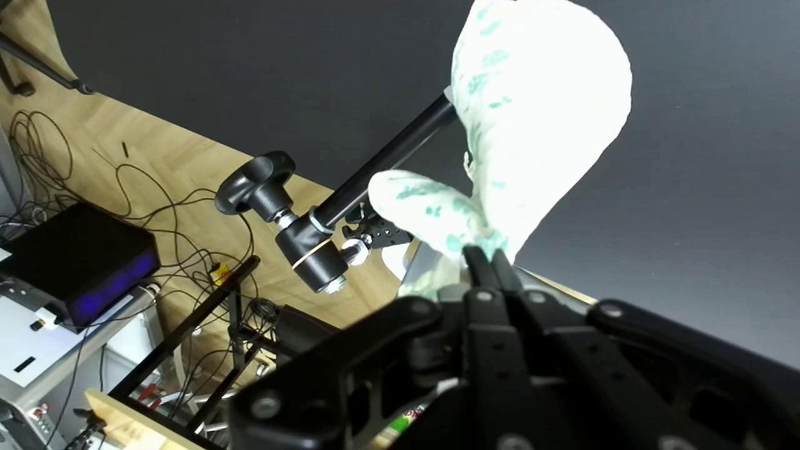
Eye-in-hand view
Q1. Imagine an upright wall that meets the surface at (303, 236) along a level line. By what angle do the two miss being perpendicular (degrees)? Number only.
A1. 36

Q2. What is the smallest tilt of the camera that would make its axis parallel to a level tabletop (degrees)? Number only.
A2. 47

